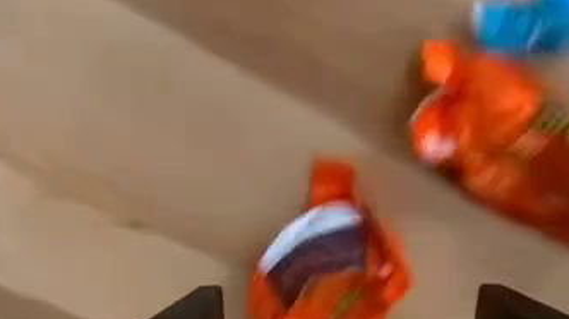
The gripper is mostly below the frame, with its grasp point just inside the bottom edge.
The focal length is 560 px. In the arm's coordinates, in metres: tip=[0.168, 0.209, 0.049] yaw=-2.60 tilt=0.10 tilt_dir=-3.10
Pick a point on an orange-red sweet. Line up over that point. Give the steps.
Orange-red sweet: at (321, 314)
Spot straight below the gripper: (334, 225)
Error right in the picture ≈ -0.004 m
Error up in the picture ≈ -0.021 m
Picture right, in the arm's axes = (cos(yaw), sin(yaw)) = (cos(-2.60), sin(-2.60)) = (-0.857, -0.516)
Picture up, in the arm's axes = (-sin(yaw), cos(yaw)) = (0.516, -0.857)
Move = error right × picture right + error up × picture up = -0.004 × (-0.857, -0.516) + (-0.021) × (0.516, -0.857) = (-0.007, 0.020) m
Goal = tip + move = (0.168, 0.209) + (-0.007, 0.020) = (0.161, 0.229) m
Distance to move = √((-0.007)² + 0.020²) = 0.021 m
Already lined up (within 0.02 m)? 0.021 ≥ 0.02, so no
